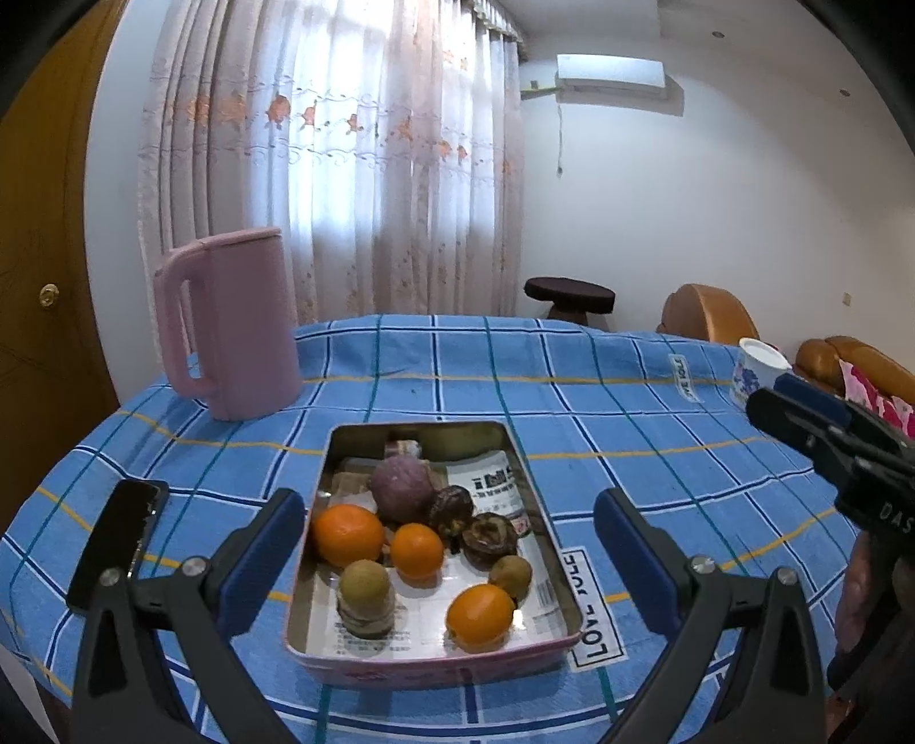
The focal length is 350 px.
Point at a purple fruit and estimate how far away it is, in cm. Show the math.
Position in the image: (400, 489)
Edges: (370, 477), (433, 502)
Size in pixels = sqrt((433 - 370)^2 + (502 - 477)^2) = 68 px
Real size ≈ 4.8 cm
Depth = focal length * real size / size in pixels = 350 * 4.8 / 68 = 24.7 cm
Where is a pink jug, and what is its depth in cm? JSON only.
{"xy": [234, 320], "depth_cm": 32.1}
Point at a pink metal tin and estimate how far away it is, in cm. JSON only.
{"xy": [434, 664], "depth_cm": 12.1}
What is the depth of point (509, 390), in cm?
44.1
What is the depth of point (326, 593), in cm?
18.9
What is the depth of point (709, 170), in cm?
155.4
